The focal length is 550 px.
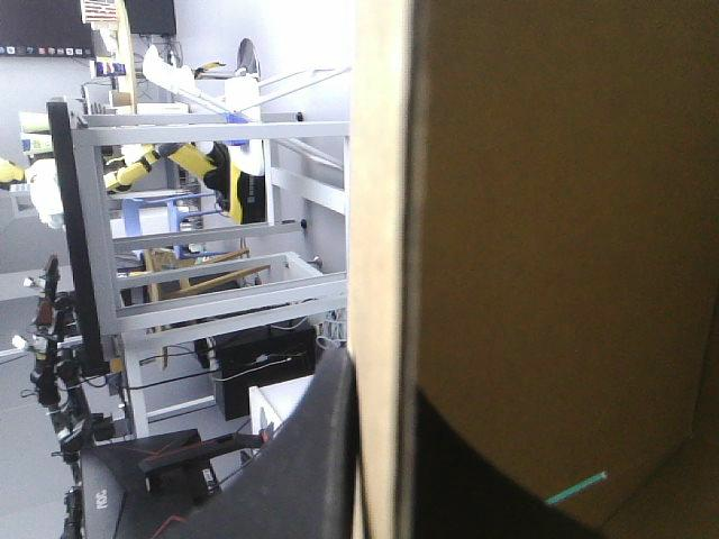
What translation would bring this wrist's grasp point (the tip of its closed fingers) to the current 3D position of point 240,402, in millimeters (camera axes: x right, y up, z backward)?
(-476, -638, -2195)

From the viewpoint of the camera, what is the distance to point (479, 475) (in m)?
0.07

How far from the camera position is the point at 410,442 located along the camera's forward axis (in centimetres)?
7.9

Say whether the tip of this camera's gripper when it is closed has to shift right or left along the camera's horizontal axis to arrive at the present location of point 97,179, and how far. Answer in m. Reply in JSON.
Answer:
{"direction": "left", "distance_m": 0.756}

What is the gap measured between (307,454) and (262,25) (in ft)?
10.83

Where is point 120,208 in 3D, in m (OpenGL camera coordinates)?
(-1.910, 0.272, -4.556)

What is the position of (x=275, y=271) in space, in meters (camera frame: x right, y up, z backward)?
(-0.458, -0.171, -3.194)

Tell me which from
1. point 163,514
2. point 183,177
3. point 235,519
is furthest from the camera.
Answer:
point 183,177

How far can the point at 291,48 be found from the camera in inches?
108.97

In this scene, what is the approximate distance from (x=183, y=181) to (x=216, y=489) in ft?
11.96

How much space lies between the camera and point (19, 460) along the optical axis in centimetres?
305.1

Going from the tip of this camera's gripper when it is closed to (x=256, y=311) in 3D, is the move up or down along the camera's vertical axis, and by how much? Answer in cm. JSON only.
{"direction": "down", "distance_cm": 24.6}

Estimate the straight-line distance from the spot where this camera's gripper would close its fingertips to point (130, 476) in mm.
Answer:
1794

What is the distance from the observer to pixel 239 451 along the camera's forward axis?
6.019 feet

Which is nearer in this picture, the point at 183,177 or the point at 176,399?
the point at 176,399

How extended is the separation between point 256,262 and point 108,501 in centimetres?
175.7

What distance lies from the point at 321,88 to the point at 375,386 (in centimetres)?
251.3

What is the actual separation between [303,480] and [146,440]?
78.54 inches

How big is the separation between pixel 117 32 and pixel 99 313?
2614 millimetres

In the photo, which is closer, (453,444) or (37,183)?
(453,444)

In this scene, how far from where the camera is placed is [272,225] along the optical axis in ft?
10.27

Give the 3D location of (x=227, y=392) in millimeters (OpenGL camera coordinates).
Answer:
(-522, -617, -2277)

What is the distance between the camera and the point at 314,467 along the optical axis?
0.07 m

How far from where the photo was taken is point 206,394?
242.8cm

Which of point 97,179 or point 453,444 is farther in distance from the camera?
point 97,179

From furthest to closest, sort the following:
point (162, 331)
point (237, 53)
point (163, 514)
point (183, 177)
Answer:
1. point (183, 177)
2. point (237, 53)
3. point (162, 331)
4. point (163, 514)

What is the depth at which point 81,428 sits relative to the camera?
1.95 m
